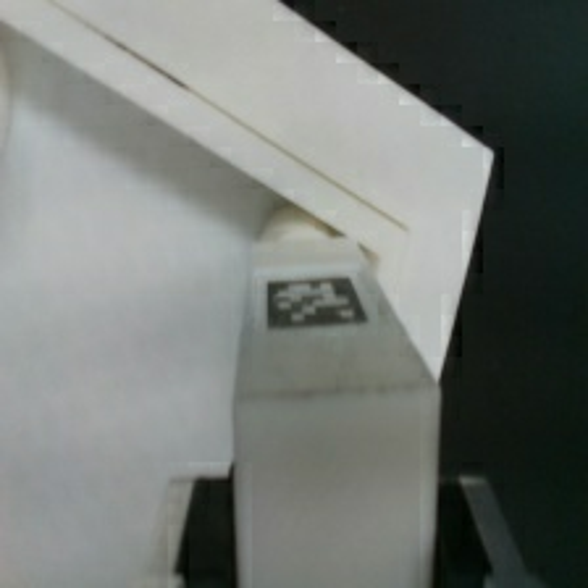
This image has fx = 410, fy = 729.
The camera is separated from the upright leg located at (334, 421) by 6 cm.
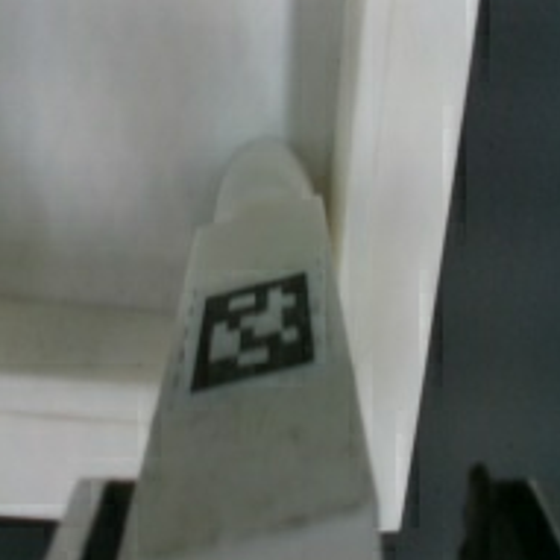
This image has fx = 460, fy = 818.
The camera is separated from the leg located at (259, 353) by 8 cm.
